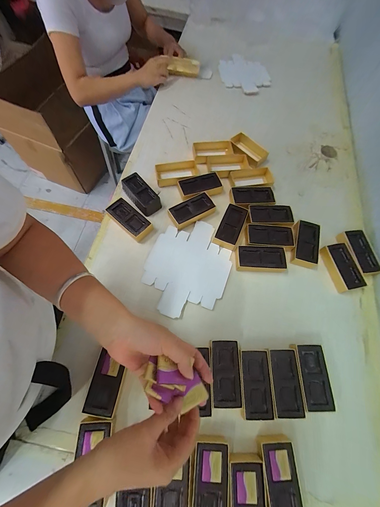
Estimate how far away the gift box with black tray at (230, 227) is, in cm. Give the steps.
Endpoints: (239, 206), (222, 247)
Physical size ≈ 11.3 cm
Size in pixels = sqrt((239 - 222)^2 + (247 - 206)^2) = 44 px
Focal length ≈ 210 px
Distance = focal length * physical size / size in pixels = 210 * 11.3 / 44 = 53.9 cm
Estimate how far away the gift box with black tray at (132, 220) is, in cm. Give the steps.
Endpoints: (112, 203), (147, 235)
Physical size ≈ 11.8 cm
Size in pixels = sqrt((147 - 112)^2 + (235 - 203)^2) = 47 px
Distance = focal length * physical size / size in pixels = 210 * 11.8 / 47 = 52.7 cm
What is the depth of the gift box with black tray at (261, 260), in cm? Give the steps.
Endpoints: (235, 258), (286, 259)
Physical size ≈ 12.1 cm
Size in pixels = sqrt((286 - 235)^2 + (259 - 258)^2) = 51 px
Distance = focal length * physical size / size in pixels = 210 * 12.1 / 51 = 49.8 cm
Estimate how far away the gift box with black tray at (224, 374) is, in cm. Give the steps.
Endpoints: (224, 340), (227, 408)
Physical size ≈ 13.3 cm
Size in pixels = sqrt((227 - 224)^2 + (408 - 340)^2) = 68 px
Distance = focal length * physical size / size in pixels = 210 * 13.3 / 68 = 41.1 cm
